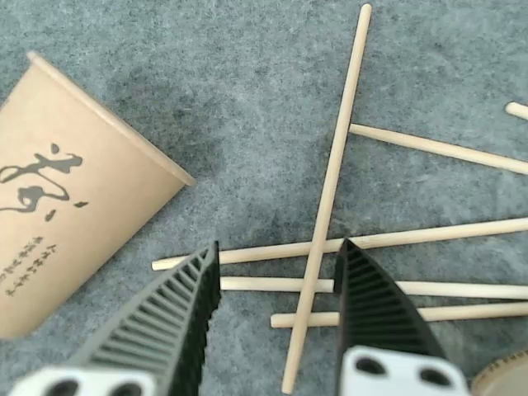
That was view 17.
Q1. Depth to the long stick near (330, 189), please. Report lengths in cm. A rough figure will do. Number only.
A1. 17

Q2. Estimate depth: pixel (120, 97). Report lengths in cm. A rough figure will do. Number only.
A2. 19

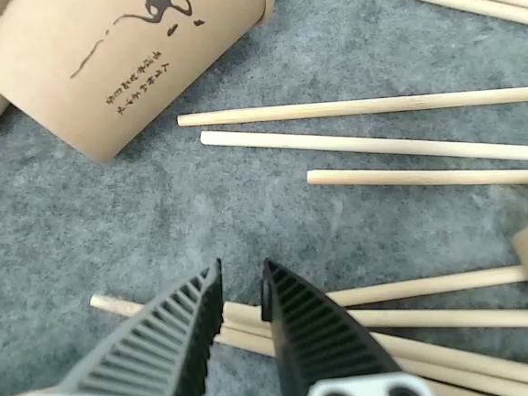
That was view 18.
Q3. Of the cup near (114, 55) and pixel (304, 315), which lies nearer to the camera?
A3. pixel (304, 315)

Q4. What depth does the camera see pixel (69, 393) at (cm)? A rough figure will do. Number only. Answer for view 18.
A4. 8

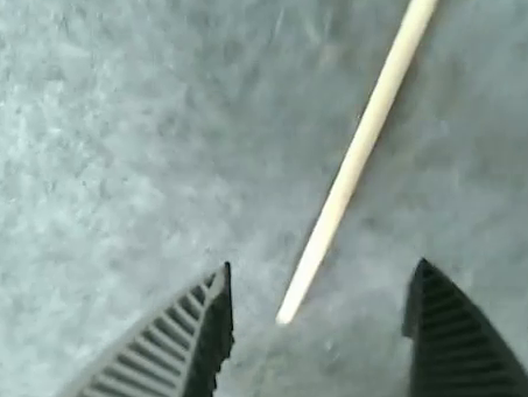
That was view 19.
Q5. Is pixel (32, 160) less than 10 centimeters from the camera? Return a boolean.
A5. false

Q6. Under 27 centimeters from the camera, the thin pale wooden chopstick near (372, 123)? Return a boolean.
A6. true

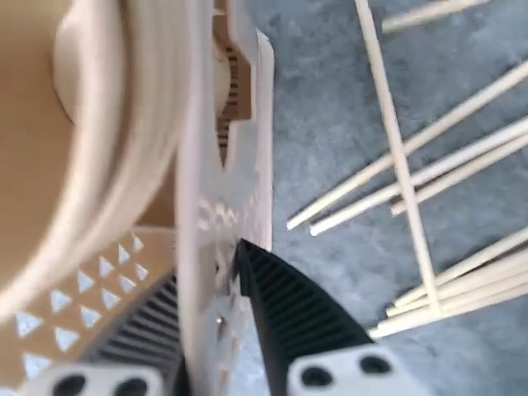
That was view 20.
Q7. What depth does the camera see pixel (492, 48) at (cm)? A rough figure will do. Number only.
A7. 18

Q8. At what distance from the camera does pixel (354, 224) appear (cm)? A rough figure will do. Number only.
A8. 21

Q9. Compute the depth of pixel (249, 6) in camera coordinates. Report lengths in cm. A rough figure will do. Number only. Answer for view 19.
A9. 15

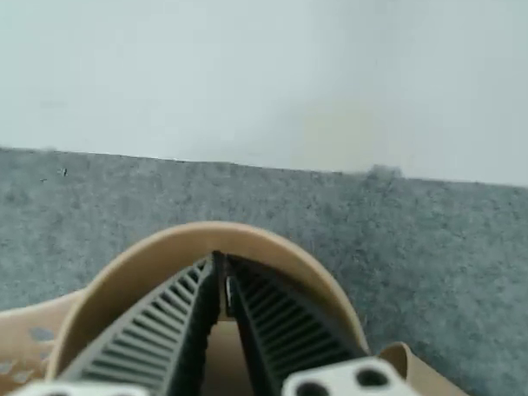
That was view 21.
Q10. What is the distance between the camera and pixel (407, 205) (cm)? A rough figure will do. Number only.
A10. 32

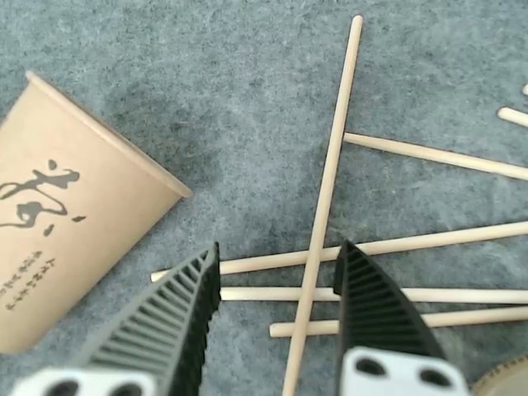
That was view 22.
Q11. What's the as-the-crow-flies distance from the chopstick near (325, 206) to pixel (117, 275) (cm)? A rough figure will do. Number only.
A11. 10

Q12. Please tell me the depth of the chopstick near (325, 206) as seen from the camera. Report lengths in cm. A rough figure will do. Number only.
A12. 18

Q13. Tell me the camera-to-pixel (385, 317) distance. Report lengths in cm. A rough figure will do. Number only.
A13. 10

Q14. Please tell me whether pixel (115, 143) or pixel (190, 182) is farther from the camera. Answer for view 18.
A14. pixel (190, 182)

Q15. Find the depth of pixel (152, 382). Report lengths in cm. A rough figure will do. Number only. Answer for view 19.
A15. 9

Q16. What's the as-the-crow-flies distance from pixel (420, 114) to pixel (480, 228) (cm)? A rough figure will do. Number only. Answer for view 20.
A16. 7

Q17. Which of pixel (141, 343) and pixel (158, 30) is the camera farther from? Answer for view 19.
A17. pixel (158, 30)

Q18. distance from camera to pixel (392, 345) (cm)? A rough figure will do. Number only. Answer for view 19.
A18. 16

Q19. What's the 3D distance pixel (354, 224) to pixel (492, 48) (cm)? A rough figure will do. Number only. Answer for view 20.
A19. 11

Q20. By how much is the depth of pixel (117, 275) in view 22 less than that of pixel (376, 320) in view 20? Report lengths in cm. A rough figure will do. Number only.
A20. 5

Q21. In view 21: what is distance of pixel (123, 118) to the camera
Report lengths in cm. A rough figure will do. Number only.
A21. 35

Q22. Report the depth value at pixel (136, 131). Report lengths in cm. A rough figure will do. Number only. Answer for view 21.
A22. 35

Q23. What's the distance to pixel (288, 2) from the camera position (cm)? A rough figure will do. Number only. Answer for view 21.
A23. 25

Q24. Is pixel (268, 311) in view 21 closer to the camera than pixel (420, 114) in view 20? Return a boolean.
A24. true

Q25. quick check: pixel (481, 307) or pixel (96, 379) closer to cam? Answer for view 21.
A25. pixel (96, 379)

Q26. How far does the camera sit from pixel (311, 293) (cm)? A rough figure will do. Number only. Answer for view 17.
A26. 17

